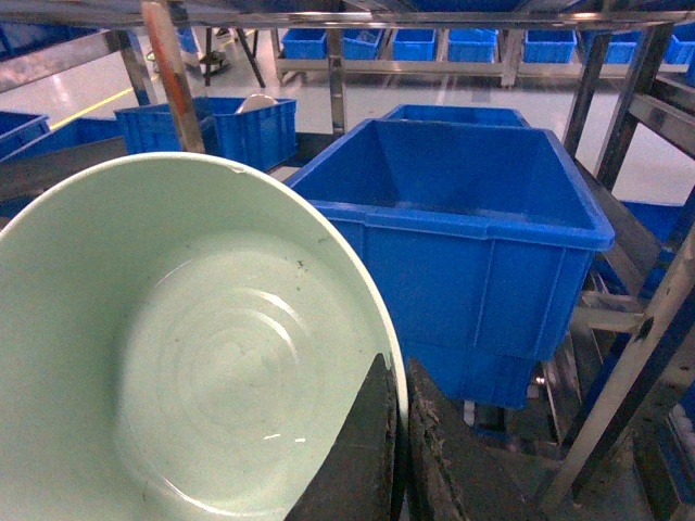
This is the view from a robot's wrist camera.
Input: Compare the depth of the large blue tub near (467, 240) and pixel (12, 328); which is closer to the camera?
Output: pixel (12, 328)
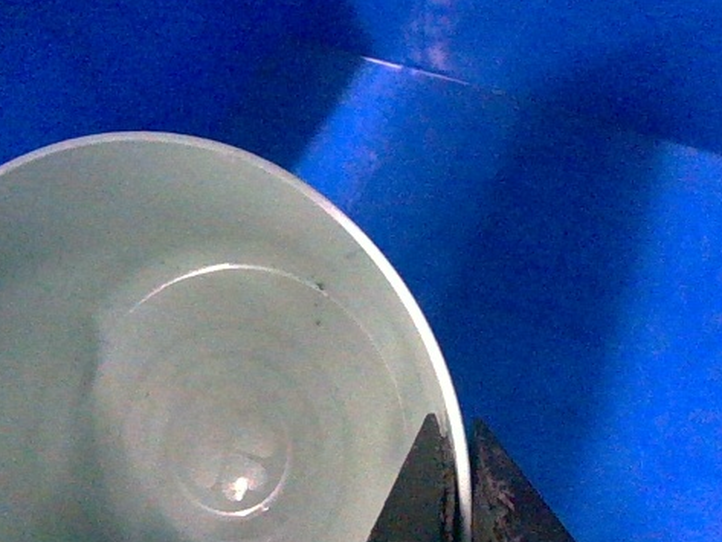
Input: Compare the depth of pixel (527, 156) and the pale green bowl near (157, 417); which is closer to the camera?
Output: pale green bowl near (157, 417)
